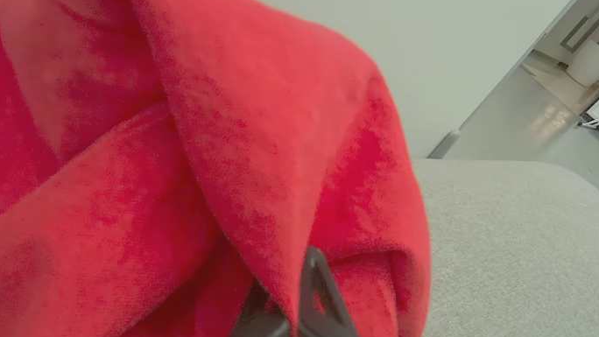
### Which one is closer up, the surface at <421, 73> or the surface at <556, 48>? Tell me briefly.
the surface at <421, 73>

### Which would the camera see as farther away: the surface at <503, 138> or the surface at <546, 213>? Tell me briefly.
I think the surface at <503, 138>.

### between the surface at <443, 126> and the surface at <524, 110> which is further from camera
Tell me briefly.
The surface at <524, 110> is farther.

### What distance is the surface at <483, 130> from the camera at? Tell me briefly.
It's about 2.40 meters away.

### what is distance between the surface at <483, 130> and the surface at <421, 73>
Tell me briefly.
~1.72 meters

